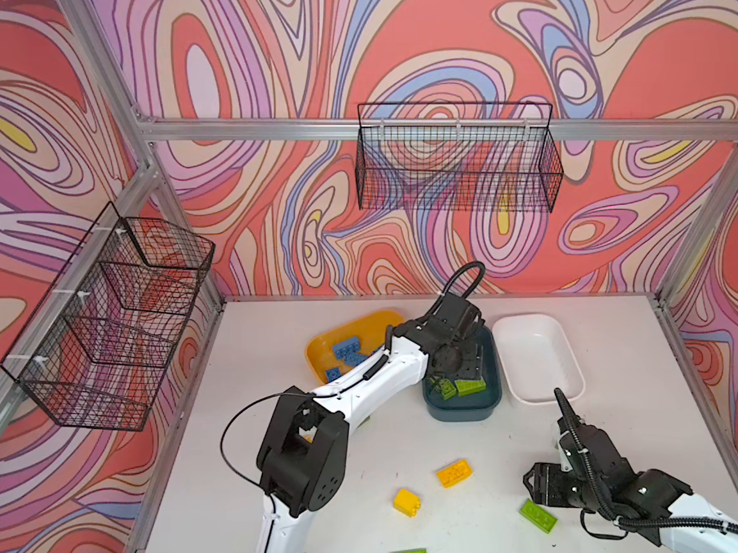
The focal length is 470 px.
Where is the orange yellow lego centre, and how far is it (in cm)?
(449, 476), 91.6 cm
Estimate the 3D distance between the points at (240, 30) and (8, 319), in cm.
60.1
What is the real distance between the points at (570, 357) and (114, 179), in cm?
98.1
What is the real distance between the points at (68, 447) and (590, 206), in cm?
112.9
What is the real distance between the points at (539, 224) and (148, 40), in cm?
86.3
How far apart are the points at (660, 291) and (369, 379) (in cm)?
100.8
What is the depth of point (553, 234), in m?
1.156
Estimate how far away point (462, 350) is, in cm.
85.9
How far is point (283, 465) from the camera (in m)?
0.547
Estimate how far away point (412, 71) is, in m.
0.878
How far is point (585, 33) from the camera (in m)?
0.841
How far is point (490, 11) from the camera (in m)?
0.816
